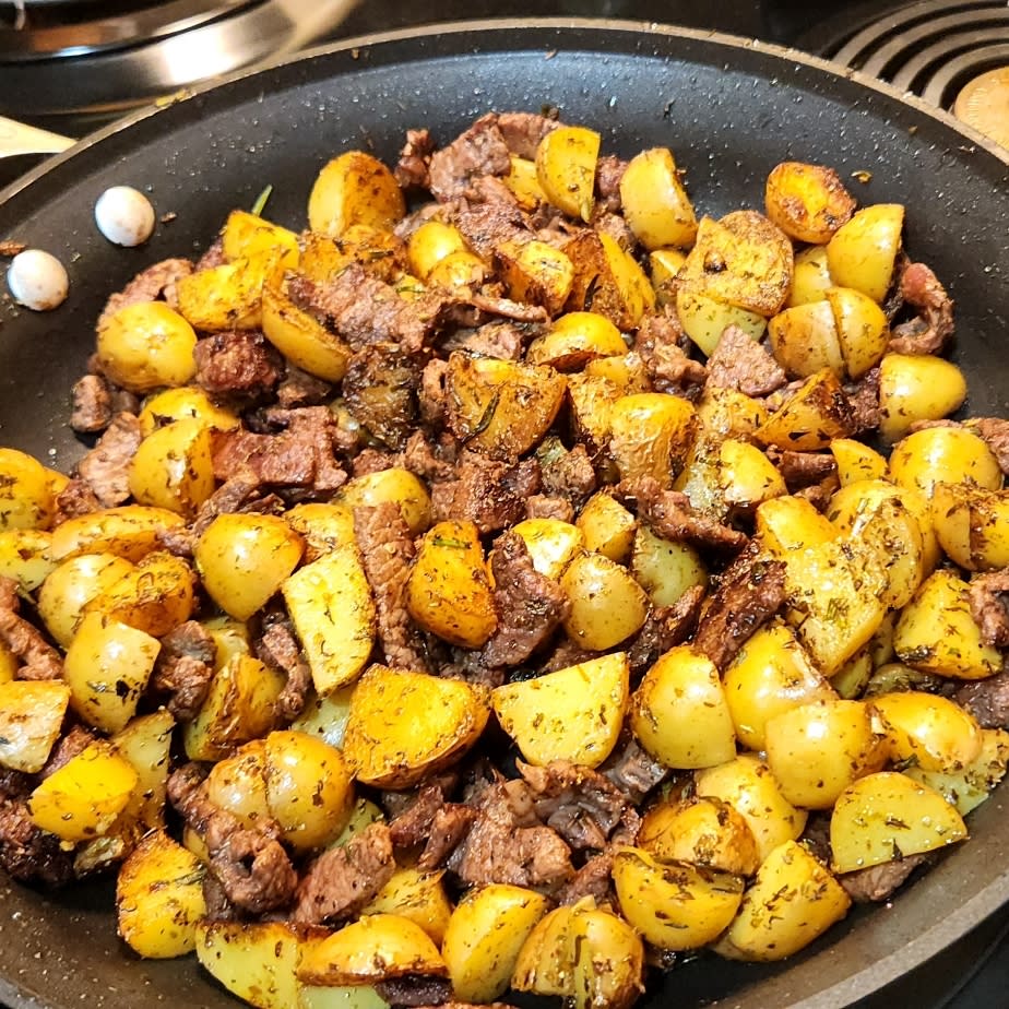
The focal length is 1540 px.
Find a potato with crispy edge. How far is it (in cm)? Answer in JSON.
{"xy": [371, 953], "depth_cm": 35.4}
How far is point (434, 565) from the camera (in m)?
0.40
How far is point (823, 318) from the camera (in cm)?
45.6
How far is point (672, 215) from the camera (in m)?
0.50
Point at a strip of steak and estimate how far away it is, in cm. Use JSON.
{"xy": [391, 582], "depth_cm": 41.3}
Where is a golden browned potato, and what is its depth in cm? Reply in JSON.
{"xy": [410, 725], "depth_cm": 38.3}
